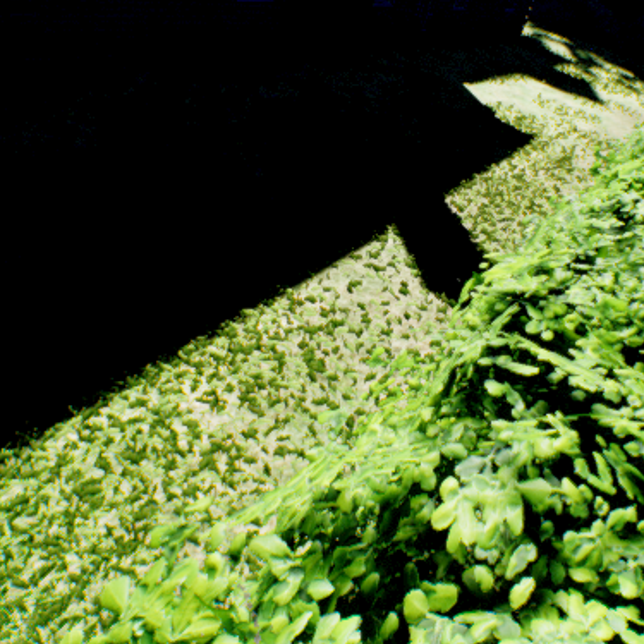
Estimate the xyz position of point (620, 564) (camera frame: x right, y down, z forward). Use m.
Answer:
(0.99, 0.78, 1.85)

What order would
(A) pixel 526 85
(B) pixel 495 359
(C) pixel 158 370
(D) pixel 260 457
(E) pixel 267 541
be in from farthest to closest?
(A) pixel 526 85 → (C) pixel 158 370 → (D) pixel 260 457 → (B) pixel 495 359 → (E) pixel 267 541

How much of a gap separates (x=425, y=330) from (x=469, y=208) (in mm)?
3267

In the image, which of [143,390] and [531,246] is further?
[143,390]

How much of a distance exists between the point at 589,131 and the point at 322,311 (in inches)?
446

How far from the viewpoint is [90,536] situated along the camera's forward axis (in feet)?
12.6

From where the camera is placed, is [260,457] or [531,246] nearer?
[531,246]

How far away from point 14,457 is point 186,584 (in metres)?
2.97

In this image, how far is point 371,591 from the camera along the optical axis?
5.35ft

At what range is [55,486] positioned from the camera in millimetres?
4011

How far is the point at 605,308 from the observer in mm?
2648

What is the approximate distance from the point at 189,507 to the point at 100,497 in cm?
253

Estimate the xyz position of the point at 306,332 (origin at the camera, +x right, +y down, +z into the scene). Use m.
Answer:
(-0.12, 0.06, 5.53)

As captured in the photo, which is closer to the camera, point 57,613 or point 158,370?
point 57,613

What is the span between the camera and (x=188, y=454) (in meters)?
4.30

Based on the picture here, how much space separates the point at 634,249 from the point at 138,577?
3946 millimetres

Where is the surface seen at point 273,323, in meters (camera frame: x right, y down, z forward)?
(-0.44, -0.03, 5.55)

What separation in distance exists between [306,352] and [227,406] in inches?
35.1

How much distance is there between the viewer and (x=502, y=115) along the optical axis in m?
12.3

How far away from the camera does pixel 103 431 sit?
4.33 metres

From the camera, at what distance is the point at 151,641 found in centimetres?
153

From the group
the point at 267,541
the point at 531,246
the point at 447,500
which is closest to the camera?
the point at 267,541

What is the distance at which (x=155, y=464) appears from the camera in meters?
4.24
